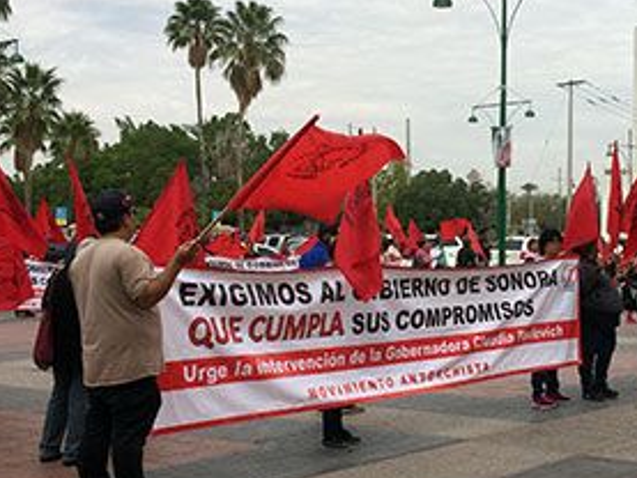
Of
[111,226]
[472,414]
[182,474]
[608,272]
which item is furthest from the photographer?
[608,272]

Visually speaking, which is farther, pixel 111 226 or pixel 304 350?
pixel 304 350

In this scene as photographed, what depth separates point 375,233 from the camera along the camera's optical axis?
8632 millimetres

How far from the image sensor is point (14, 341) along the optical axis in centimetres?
1819

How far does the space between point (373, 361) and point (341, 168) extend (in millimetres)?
2104

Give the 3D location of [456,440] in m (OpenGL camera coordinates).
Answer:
(1.05, -1.54, -8.77)

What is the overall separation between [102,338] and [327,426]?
2769 mm

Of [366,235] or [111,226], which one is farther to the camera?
[366,235]

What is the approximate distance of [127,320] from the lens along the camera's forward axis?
636 centimetres

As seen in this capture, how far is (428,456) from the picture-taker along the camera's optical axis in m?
8.15

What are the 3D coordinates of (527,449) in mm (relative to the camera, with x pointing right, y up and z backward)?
(1528, -1544, -8322)

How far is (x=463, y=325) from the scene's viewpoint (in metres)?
9.66

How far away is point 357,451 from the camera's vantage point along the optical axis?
27.7ft

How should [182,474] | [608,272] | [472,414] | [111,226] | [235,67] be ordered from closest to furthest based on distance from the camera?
[111,226]
[182,474]
[472,414]
[608,272]
[235,67]

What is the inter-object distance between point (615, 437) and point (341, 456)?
7.08ft

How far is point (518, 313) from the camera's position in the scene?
1018cm

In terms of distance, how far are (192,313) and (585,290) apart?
4444mm

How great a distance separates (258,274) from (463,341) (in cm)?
229

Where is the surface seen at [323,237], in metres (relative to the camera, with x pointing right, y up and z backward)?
(0.04, 0.01, -9.92)

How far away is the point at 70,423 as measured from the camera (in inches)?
319

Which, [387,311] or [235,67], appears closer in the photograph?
[387,311]

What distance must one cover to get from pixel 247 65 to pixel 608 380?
42.7 m

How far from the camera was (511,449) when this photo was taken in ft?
27.3
